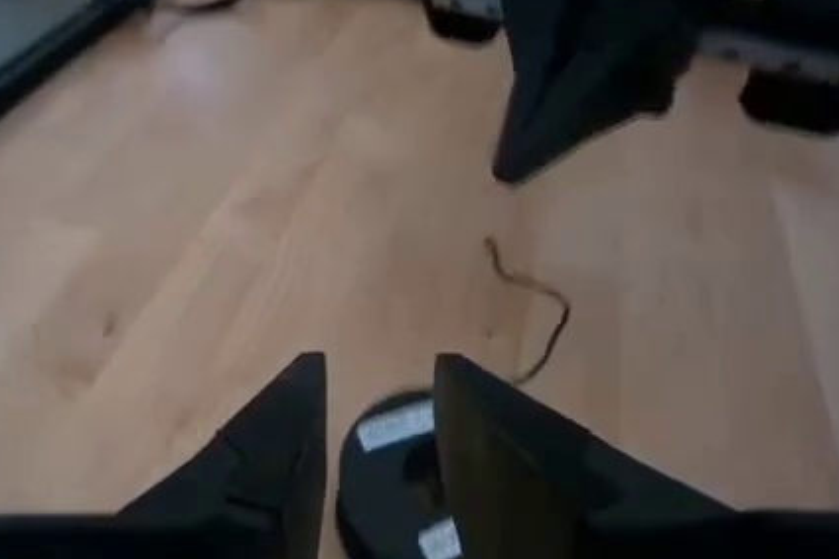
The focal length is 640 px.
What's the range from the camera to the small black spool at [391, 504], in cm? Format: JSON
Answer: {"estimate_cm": 20.9}
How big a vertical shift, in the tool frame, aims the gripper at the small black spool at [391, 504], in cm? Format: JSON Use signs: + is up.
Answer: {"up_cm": -8.7}
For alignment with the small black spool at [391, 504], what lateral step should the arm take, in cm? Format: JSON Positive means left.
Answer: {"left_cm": -1.0}
